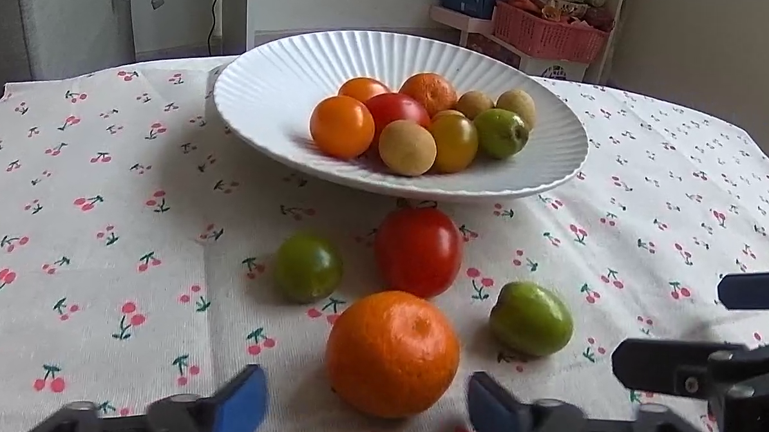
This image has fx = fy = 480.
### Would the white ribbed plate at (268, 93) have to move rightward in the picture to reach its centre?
yes

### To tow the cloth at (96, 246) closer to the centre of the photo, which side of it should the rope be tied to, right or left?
right

